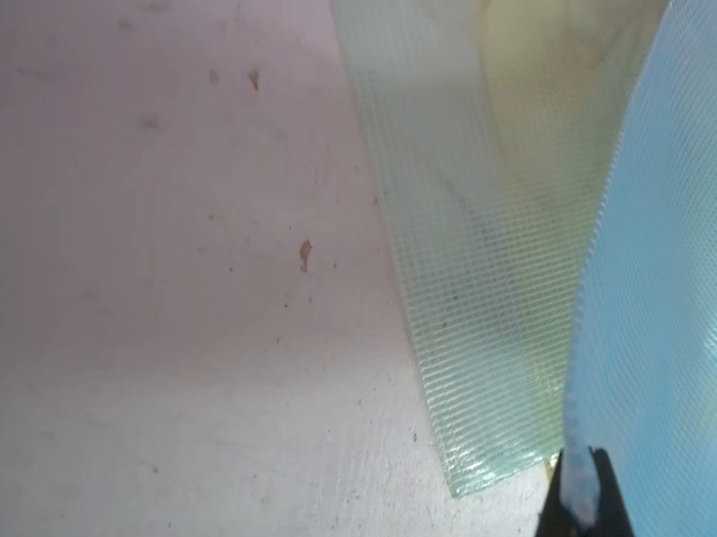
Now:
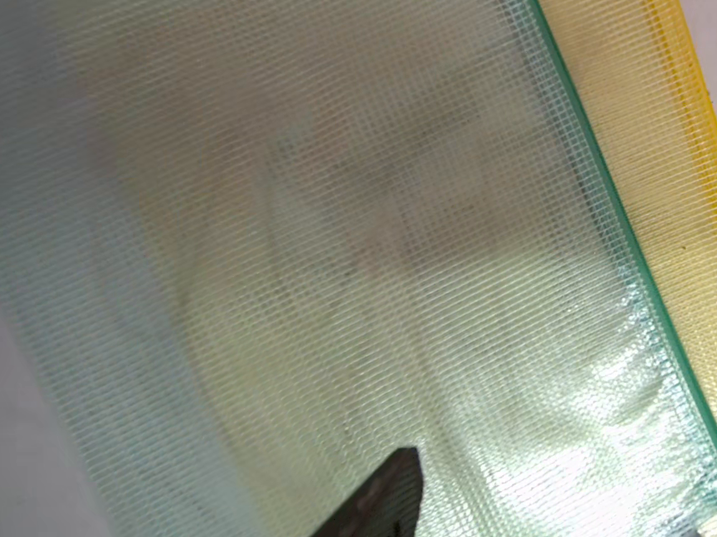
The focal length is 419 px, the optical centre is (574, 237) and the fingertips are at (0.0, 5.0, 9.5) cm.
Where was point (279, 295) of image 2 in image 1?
[564, 29]
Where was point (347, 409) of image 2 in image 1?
[599, 144]
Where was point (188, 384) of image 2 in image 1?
[472, 77]
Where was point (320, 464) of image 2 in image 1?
[569, 185]
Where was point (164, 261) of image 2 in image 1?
out of view
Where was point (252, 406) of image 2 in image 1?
[523, 115]
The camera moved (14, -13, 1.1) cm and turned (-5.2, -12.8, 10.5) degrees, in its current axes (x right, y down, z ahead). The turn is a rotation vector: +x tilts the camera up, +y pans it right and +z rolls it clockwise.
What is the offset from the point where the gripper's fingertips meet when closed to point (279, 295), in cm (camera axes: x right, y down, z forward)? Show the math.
Match in image 1: (564, 29)
Lens distortion: small
With the camera's turn undone = (564, 29) rotated by (5.2, 12.8, -10.5) degrees = (616, -26)
Disparity in x = 616 - 279 = 337 px
Pixels from centre = 616 - 574 = 42 px
Depth = (focal length · move right - pixels from centre · move ahead) / disparity = (419 · 14 - 42 · 1.1) / 337 = (5866 - 46.2) / 337 = 5819.8 / 337 = 17.3 cm
Right of the camera = (x - centre x) · depth / focal length = (279 - 574) · 17.3 / 419 = -12.2 cm
Down from the camera = (y - centre y) · depth / focal length = (295 - 237) · 17.3 / 419 = 2.4 cm
From the fingertips = (right, down, depth) - fingertips = (-12.2, 2.4, 17.3) - (0.0, 5.0, 9.5) = (-12.2, -2.6, 7.8) cm
Is that point where the fingertips would close? no
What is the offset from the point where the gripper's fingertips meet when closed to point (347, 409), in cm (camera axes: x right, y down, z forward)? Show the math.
Match in image 1: (599, 144)
Lens distortion: small
With the camera's turn undone = (599, 144) rotated by (5.2, 12.8, -10.5) degrees = (675, 87)
Disparity in x = 675 - 347 = 328 px
Pixels from centre = 675 - 574 = 101 px
Depth = (focal length · move right - pixels from centre · move ahead) / disparity = (419 · 14 - 101 · 1.1) / 328 = (5866 - 111.1) / 328 = 5754.9 / 328 = 17.5 cm
Right of the camera ≈ -9.4 cm
Down from the camera ≈ 6.8 cm
From the fingertips = (right, down, depth) - fingertips = (-9.4, 6.8, 17.5) - (0.0, 5.0, 9.5) = (-9.4, 1.8, 8.0) cm
Is that point where the fingertips would close? no
